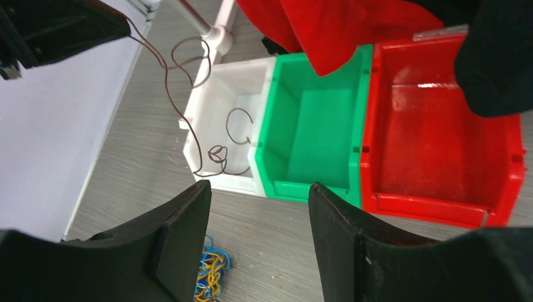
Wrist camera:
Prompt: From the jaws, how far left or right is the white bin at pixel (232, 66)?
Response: 1.6 inches left

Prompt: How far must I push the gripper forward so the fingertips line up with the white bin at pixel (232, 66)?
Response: 10.5 inches

